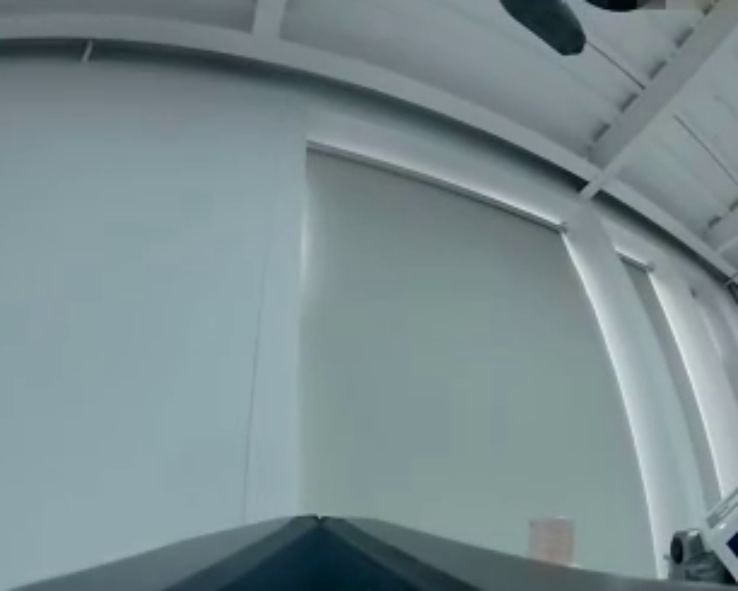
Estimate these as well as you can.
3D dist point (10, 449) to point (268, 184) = 0.96 meters
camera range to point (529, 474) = 1.05 meters
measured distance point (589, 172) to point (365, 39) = 1.40 meters
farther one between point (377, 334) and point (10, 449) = Point (377, 334)
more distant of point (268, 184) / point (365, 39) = Point (365, 39)
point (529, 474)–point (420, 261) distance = 0.84 meters
